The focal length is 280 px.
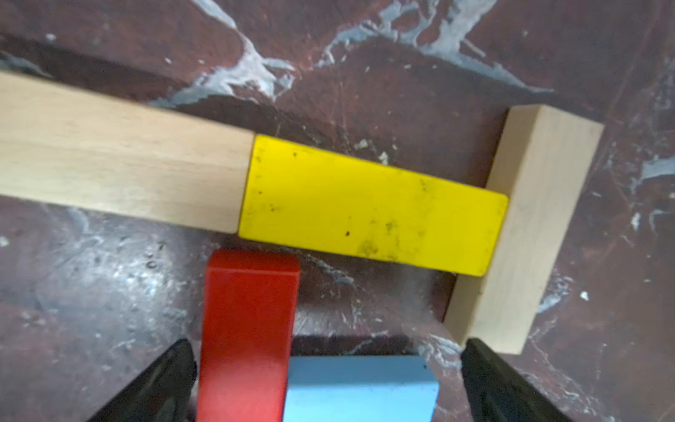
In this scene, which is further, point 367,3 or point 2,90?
point 367,3

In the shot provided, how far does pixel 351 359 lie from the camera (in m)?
0.12

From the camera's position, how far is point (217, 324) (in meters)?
0.09

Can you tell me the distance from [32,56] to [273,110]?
0.07 meters

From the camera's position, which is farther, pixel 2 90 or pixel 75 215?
pixel 75 215

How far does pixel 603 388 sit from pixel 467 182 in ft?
0.48

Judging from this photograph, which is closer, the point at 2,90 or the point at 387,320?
the point at 2,90

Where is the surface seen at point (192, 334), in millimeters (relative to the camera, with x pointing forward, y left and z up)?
(106, 55, -43)

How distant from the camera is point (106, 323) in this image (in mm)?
98

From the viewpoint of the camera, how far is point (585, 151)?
10.6 centimetres

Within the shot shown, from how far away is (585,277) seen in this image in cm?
14.2

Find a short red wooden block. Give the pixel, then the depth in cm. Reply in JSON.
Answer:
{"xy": [246, 346], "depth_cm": 9.6}

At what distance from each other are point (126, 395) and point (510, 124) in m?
0.14

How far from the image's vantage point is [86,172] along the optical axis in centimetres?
7.4

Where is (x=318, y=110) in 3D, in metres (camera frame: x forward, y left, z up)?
(0.095, 0.007, 0.033)

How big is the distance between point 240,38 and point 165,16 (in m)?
0.02

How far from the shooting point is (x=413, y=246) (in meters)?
0.10

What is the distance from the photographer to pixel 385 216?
0.10 m
